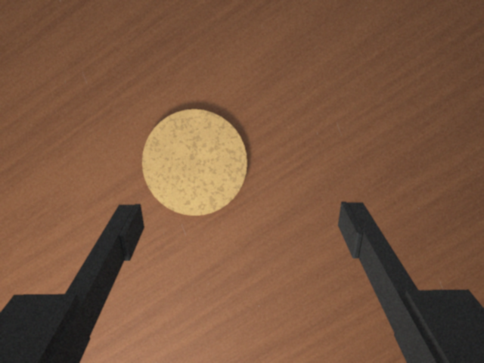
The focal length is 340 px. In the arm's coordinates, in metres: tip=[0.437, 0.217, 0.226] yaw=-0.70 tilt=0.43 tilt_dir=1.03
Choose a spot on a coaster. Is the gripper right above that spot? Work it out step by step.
Coaster: at (194, 162)
Where the gripper would land: (254, 188)
Error right in the image: about -0.049 m
Error up in the image: about 0.023 m
Image right, in the arm's axes = (cos(yaw), sin(yaw)) = (cos(-0.70), sin(-0.70)) = (0.765, -0.644)
Image up, in the arm's axes = (-sin(yaw), cos(yaw)) = (0.644, 0.765)
Move = error right * image right + error up * image up = -0.049 * (0.765, -0.644) + 0.023 * (0.644, 0.765) = (-0.023, 0.049) m
New position = tip + move = (0.437, 0.217) + (-0.023, 0.049) = (0.414, 0.266) m
Length of the move = sqrt((-0.023)^2 + 0.049^2) = 0.054 m
Lined up (within 0.02 m)? 0.054 >= 0.02, so no
